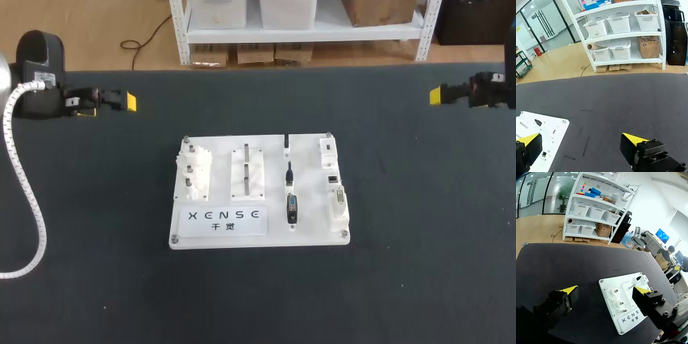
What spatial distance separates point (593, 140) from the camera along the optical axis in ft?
0.907

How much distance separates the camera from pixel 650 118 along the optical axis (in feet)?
0.917

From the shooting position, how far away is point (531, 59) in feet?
10.832

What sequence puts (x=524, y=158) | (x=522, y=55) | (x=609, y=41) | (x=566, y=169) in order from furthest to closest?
(x=522, y=55) → (x=609, y=41) → (x=566, y=169) → (x=524, y=158)

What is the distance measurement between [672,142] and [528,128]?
1.620 feet

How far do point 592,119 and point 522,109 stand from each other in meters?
0.406

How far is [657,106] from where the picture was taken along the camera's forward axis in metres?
0.298

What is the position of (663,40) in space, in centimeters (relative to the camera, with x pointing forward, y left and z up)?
(109.6, -75.8, 55.4)

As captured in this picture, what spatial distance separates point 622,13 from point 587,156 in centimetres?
158.9

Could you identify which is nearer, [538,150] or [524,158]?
[524,158]

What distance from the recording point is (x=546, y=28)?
2779mm

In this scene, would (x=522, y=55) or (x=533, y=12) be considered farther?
(x=522, y=55)

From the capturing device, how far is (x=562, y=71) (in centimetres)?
201.7

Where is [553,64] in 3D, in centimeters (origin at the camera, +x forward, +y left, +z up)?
(242.4, 114.9, 54.8)

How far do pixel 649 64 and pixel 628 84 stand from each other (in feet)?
4.232

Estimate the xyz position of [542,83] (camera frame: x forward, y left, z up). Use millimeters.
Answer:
(580, 348, 18)

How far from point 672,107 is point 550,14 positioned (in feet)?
11.520

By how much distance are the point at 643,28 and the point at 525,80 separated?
2.821m

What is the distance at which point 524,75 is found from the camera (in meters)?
2.662

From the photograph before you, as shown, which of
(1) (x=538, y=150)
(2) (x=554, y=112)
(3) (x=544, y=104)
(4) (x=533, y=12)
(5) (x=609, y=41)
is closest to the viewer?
(1) (x=538, y=150)

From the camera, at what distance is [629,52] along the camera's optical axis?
139.3 centimetres

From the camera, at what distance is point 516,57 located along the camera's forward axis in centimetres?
261.5

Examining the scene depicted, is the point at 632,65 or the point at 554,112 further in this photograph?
the point at 632,65
